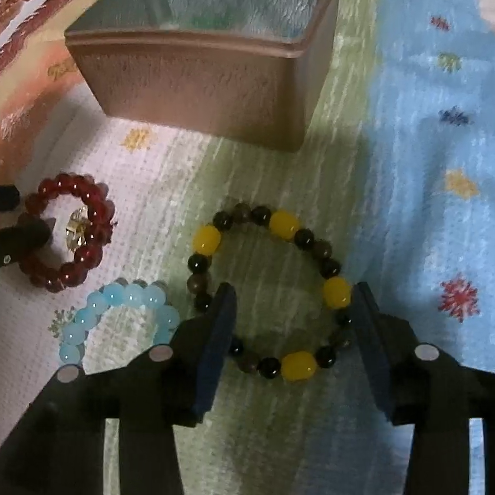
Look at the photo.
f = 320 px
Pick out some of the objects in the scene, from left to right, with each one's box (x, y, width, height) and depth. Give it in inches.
1. red bead bracelet: [19, 173, 96, 120], 5.6 in
2. light blue bead bracelet: [59, 281, 121, 85], 5.0 in
3. black and yellow bracelet: [187, 203, 165, 178], 4.8 in

